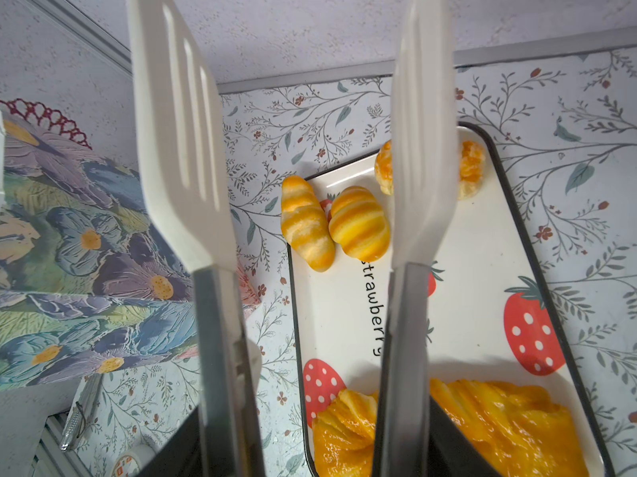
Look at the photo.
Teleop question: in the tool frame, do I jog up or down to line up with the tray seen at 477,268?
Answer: down
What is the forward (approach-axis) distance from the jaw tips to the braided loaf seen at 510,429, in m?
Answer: approximately 0.059 m
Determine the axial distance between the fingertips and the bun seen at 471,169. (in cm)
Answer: approximately 19.9 cm
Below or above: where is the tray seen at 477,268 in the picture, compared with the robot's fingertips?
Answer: above
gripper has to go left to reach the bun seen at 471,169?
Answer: no
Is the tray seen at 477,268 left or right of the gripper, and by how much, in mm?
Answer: 168 mm right
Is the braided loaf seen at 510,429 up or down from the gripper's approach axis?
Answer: down
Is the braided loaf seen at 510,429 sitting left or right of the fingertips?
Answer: right
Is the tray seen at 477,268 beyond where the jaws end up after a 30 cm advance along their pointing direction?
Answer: no
